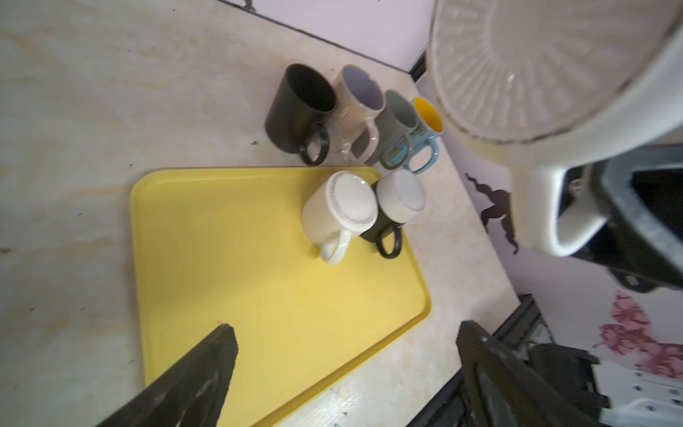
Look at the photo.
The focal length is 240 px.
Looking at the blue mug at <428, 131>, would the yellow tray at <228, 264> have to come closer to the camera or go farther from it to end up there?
farther
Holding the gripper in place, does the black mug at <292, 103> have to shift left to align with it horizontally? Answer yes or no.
No.
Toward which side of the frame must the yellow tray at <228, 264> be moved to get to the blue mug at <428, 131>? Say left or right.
right
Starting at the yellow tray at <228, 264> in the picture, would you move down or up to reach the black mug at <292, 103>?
up
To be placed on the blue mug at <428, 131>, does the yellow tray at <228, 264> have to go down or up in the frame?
up
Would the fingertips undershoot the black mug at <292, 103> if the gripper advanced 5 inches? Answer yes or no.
Yes.
